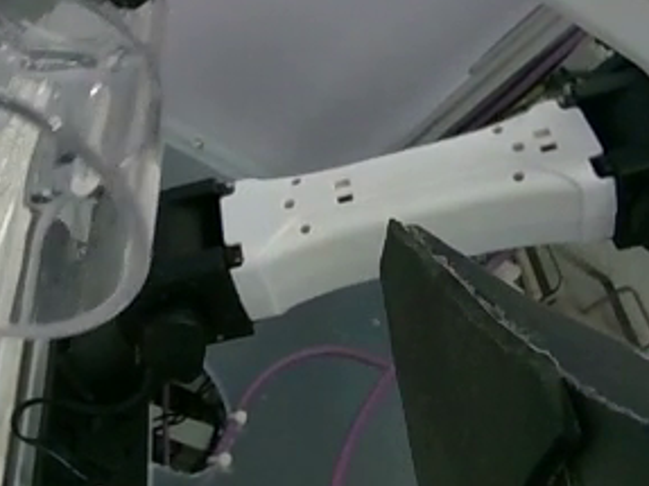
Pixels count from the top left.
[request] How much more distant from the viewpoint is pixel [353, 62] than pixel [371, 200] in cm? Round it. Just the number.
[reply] 31
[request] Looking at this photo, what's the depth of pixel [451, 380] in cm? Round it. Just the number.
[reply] 12
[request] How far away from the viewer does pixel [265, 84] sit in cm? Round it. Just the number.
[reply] 78
